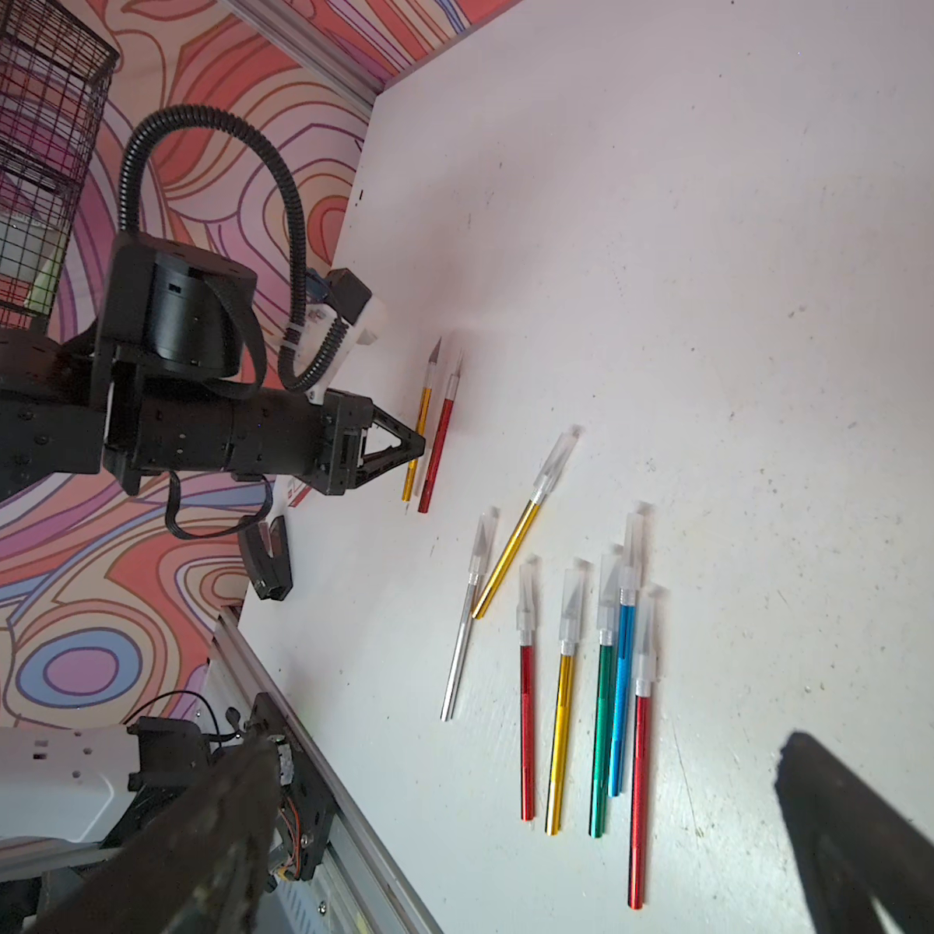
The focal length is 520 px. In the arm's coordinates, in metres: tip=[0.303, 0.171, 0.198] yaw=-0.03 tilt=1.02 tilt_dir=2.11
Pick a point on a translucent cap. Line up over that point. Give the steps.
Translucent cap: pixel (528, 596)
Going straight down, the gripper lands at: (820, 709)
Gap right in the image ≈ -0.171 m
Gap up in the image ≈ 0.058 m
Image right, in the arm's axes = (cos(yaw), sin(yaw)) = (cos(-0.03), sin(-0.03)) = (1.000, -0.030)
Image up, in the arm's axes = (-sin(yaw), cos(yaw)) = (0.030, 1.000)
Move = gap right · image right + gap up · image up = -0.171 · (1.000, -0.030) + 0.058 · (0.030, 1.000) = (-0.169, 0.063) m
Goal = tip + move = (0.303, 0.171) + (-0.169, 0.063) = (0.134, 0.234) m
Distance to move = √((-0.169)² + 0.063²) = 0.180 m
Lined up before the move (within 0.02 m)? 0.180 ≥ 0.02, so no
